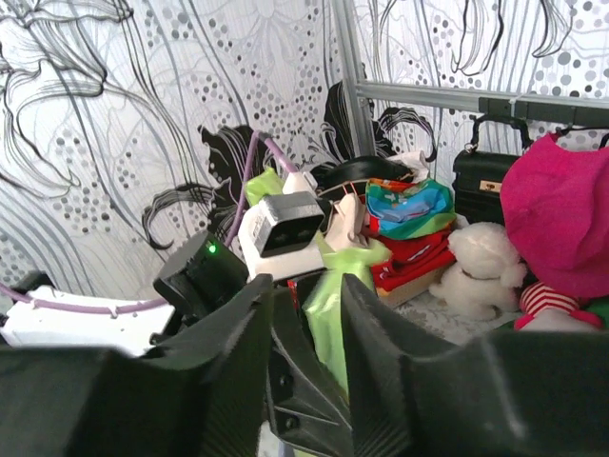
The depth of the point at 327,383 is 9 inches.
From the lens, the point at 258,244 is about 10 inches away.
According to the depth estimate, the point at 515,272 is 26 inches from the camera.
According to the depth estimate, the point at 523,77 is 24 inches from the camera.
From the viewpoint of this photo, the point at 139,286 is 34 inches away.
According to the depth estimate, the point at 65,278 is 30 inches from the camera.
